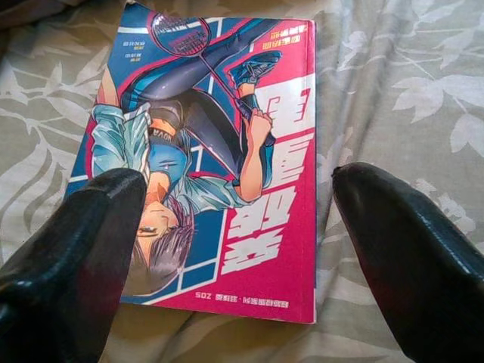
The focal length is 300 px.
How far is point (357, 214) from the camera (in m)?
0.09
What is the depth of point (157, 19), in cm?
20.8
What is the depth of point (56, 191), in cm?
17.0
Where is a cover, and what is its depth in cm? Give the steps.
Position in the image: (204, 107)
Endpoints: (80, 149), (314, 172)
Size in pixels = √((314 − 80)² + (172 − 149)²) = 235 px
Physical size ≈ 13.0 cm
Distance = focal length × physical size / size in pixels = 300 × 13.0 / 235 = 16.6 cm
